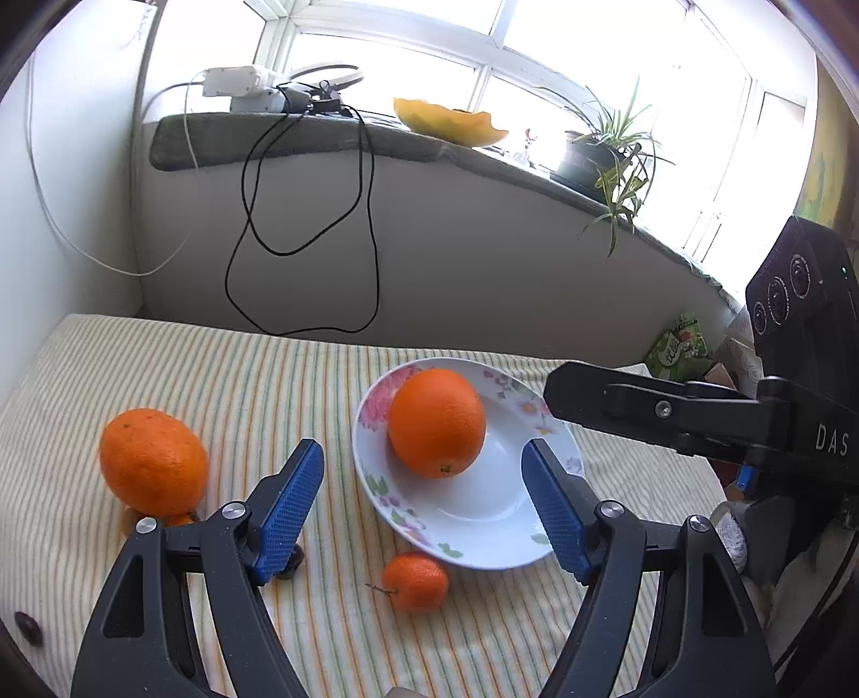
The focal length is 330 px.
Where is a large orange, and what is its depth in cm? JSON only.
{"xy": [436, 420], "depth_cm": 19.2}
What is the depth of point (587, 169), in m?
0.457
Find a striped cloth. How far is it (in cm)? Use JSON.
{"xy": [252, 393], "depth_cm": 23.6}
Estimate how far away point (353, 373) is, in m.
0.287
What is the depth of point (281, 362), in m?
0.270
